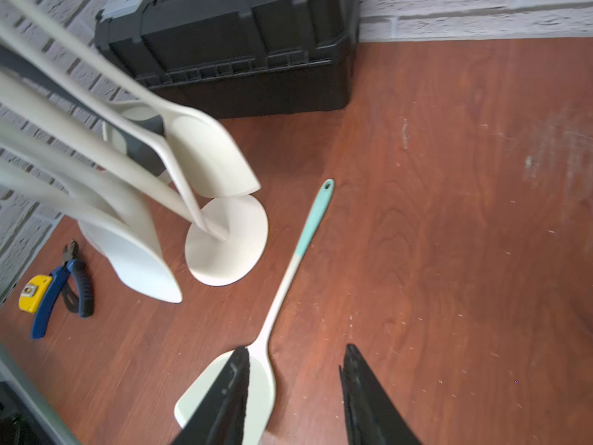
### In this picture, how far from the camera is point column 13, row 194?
513mm

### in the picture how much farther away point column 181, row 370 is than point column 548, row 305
83mm

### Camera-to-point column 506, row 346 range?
237mm

